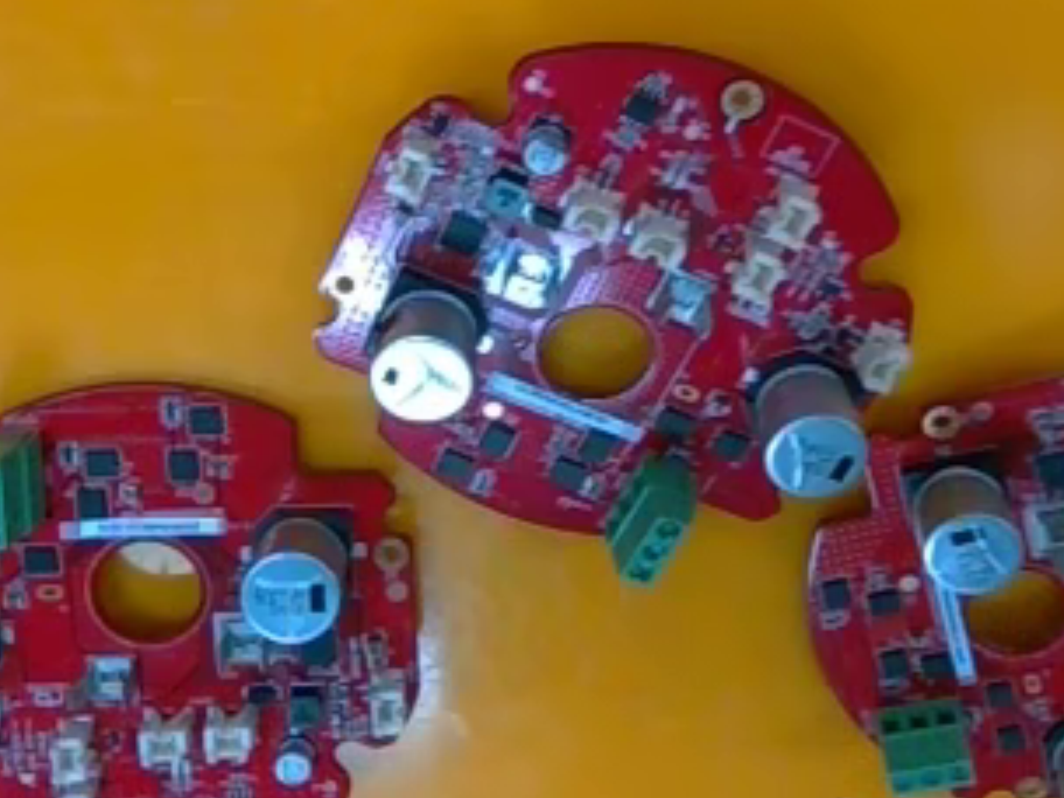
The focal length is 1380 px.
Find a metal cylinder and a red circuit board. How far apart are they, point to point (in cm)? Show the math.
Metal cylinder: pixel (810, 435), depth ≈ 21.4 cm
Red circuit board: pixel (204, 474), depth ≈ 23.5 cm
Difference in the image plane ≈ 10.0 cm
Depth difference = 23.5 − 21.4 = 2.1 cm
Straight-line distance = √(difference in the image plane² + depth difference²) = √(10.0² + 2.1²) = 10.2 cm
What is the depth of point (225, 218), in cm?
22.4
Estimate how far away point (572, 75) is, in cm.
20.5
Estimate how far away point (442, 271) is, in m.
0.220
